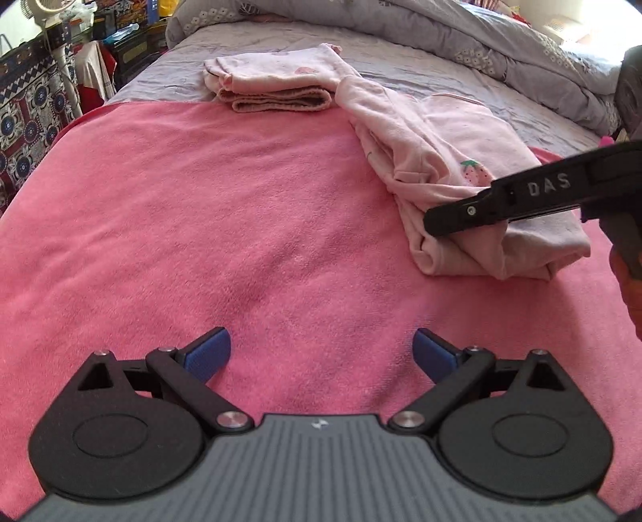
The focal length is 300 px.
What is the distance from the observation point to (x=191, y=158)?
235mm

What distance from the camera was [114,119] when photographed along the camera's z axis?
248mm

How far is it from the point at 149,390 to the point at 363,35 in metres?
0.89

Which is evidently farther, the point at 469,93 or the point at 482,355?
the point at 469,93

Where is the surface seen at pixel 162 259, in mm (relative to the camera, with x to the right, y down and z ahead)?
(-101, 0, 170)

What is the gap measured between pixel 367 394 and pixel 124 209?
20.8 centimetres

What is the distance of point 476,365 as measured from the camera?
82 millimetres

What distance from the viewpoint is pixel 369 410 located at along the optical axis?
0.439 ft

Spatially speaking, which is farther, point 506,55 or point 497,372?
point 506,55

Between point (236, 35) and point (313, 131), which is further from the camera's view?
point (236, 35)

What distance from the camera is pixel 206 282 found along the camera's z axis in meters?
0.17

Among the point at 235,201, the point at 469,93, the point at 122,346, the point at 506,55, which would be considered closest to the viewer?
the point at 122,346

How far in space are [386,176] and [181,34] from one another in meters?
0.79

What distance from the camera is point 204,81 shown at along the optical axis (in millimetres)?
333

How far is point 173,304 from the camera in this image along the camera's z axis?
15.3 centimetres

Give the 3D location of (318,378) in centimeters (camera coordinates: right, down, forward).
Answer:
(-0.2, 5.9, 14.1)

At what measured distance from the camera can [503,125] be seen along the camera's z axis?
0.26 m

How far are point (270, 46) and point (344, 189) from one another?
0.48 metres

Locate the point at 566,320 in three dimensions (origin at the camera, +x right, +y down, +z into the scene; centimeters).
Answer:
(20.3, 5.0, 18.4)

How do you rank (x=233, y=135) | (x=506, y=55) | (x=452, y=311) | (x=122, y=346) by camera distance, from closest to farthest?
(x=122, y=346) < (x=452, y=311) < (x=233, y=135) < (x=506, y=55)

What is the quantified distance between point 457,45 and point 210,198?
84.2cm

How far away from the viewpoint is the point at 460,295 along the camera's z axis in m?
0.18

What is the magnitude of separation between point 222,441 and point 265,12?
0.95m
